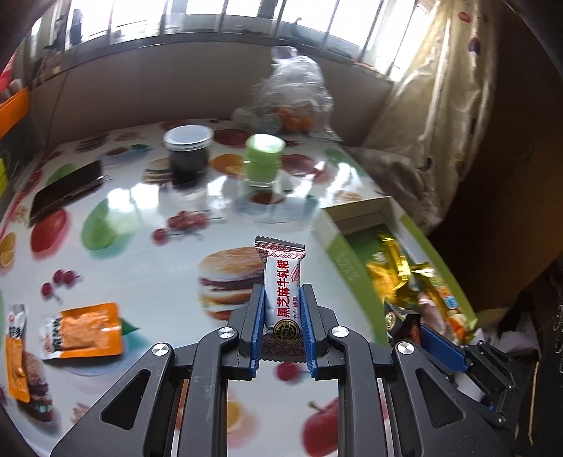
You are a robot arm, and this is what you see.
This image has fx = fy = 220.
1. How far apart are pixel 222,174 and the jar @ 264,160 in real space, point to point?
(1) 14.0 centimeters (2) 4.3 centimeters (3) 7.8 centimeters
3
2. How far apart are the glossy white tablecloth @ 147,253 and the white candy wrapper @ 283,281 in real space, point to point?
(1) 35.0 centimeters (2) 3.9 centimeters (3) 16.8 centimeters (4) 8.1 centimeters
3
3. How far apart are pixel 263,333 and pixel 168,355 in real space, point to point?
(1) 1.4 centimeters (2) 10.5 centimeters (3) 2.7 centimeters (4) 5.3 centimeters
4
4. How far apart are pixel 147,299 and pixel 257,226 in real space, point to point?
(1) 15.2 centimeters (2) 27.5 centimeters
1
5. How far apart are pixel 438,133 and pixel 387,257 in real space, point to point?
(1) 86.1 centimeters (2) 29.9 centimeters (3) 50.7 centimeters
3
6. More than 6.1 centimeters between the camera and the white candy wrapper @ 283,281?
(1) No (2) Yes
2
